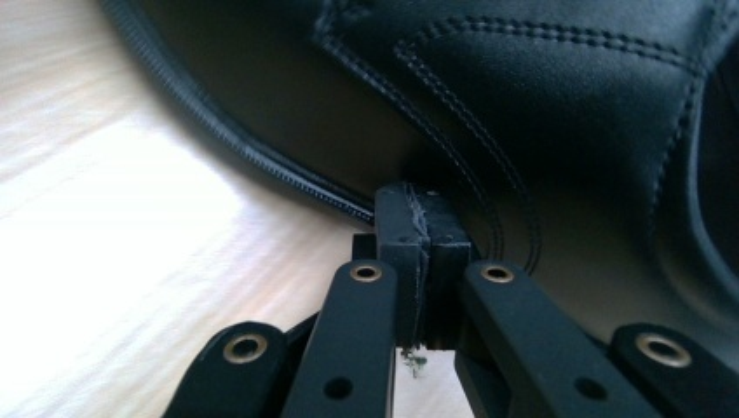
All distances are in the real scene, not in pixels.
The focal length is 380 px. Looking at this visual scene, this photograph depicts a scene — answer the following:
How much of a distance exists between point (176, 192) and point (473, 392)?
100 millimetres

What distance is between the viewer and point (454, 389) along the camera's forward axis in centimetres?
13.4

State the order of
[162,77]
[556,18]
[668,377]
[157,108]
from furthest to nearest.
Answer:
1. [157,108]
2. [162,77]
3. [556,18]
4. [668,377]

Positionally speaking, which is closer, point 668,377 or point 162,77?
point 668,377

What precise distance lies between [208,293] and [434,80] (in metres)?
0.087

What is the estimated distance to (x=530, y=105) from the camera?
0.084 meters

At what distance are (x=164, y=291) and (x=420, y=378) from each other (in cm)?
8.7

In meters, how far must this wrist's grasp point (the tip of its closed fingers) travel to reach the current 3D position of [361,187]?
0.015

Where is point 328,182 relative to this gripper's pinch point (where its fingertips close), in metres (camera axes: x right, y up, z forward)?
(-0.022, 0.010, 0.003)

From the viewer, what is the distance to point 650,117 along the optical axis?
3.19 inches

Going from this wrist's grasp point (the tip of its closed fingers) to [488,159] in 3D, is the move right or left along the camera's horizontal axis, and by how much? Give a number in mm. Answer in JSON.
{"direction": "right", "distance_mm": 19}

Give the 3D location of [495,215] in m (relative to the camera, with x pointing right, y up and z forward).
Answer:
(0.033, -0.002, 0.099)

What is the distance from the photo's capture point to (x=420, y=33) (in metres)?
0.081

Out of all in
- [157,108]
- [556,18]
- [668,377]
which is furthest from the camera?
[157,108]

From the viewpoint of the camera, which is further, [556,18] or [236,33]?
[236,33]

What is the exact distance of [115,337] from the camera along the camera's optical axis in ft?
0.332

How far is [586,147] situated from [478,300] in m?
0.046

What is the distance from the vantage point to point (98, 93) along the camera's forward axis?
116mm

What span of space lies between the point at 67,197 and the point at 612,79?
0.141 meters

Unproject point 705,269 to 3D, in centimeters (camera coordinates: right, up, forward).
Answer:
(8.3, -1.5, 9.3)

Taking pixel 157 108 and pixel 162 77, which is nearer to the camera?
pixel 162 77

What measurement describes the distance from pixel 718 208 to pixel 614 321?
0.139 feet

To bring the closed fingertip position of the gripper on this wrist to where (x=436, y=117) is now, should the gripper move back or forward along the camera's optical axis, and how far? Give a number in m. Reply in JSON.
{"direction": "back", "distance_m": 0.023}

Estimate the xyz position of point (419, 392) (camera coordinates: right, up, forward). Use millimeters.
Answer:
(17, -63, 129)

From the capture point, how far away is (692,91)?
79 mm

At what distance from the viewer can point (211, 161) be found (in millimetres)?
122

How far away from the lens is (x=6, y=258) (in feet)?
0.318
